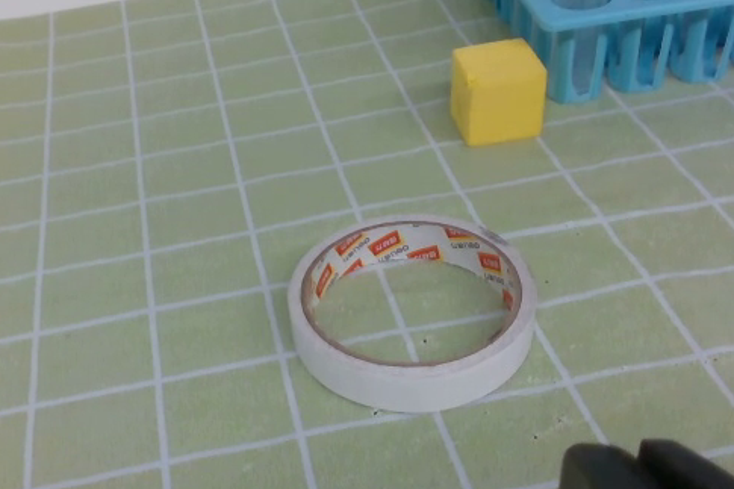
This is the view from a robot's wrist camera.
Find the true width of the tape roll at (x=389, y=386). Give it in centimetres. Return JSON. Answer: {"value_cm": 9.2}
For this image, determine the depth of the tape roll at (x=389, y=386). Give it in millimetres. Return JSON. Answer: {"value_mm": 330}
